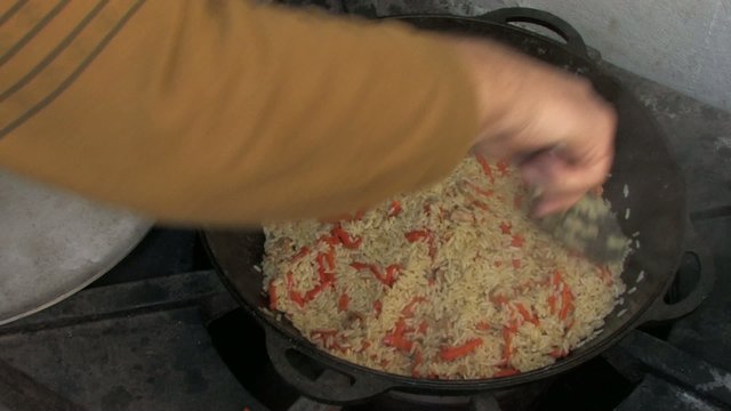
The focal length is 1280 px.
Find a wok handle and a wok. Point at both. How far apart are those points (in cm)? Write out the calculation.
Wok handle: pixel (326, 381), depth ≈ 93.9 cm
Wok: pixel (626, 169), depth ≈ 115.0 cm
Difference across the image ≈ 30.9 cm
Depth difference = 115.0 − 93.9 = 21.1 cm
Straight-line distance = √(difference across the image² + depth difference²) = √(30.9² + 21.1²) = 37.4 cm
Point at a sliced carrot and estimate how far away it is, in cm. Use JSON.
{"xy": [460, 349], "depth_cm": 104.6}
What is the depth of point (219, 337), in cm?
113.7
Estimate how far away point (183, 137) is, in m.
0.693
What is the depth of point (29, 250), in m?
1.162
